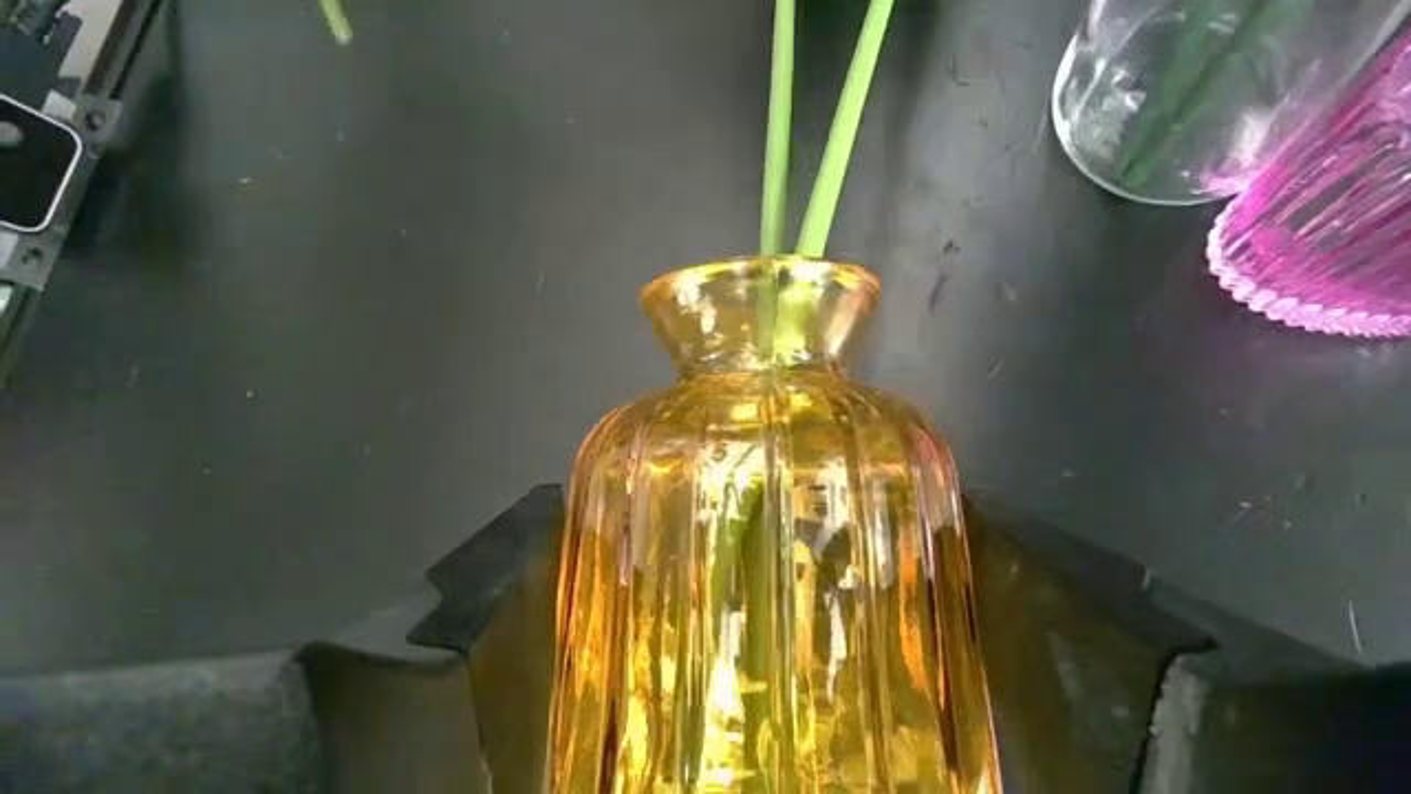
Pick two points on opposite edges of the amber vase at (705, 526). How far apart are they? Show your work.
Real span ≈ 4.7 cm
Opposite edges: (567, 526), (962, 526)
Span in pixels = 962 − 567 = 395 px
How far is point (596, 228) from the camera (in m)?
0.217
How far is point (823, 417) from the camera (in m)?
0.082
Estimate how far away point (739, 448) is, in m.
0.078
